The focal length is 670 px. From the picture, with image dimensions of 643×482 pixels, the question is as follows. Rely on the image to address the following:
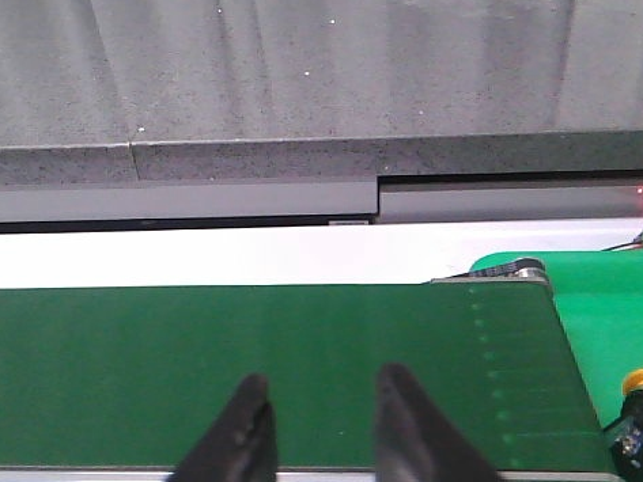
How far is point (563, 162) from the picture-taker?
0.59 m

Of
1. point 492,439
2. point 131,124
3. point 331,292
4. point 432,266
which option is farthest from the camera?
point 131,124

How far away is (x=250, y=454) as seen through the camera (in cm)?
9.7

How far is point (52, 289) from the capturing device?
46.4cm

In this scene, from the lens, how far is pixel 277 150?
590mm

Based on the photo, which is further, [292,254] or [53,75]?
[53,75]

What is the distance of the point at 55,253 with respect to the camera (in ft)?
2.05

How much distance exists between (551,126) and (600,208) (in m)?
0.11

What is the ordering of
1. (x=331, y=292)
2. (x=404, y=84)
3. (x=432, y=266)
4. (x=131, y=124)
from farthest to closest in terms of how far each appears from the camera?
(x=404, y=84) → (x=131, y=124) → (x=432, y=266) → (x=331, y=292)

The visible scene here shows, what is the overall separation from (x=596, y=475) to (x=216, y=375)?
0.677ft

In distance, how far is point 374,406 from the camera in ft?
1.20

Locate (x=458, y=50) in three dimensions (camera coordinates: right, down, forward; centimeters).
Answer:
(15.3, -21.3, 75.1)

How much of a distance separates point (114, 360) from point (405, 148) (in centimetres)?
30.8

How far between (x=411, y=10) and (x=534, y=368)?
2.076ft

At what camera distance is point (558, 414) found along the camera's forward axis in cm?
35.6

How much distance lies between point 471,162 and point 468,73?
14.5 centimetres

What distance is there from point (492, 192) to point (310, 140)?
0.592 feet

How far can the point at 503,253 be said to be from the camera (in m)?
0.54

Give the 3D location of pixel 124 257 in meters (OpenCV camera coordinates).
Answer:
(-0.181, 0.015, 0.615)

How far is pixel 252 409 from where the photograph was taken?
0.323ft

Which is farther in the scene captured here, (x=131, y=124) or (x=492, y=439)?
(x=131, y=124)

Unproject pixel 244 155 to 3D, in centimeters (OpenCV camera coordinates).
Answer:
(-6.9, -7.6, 59.4)
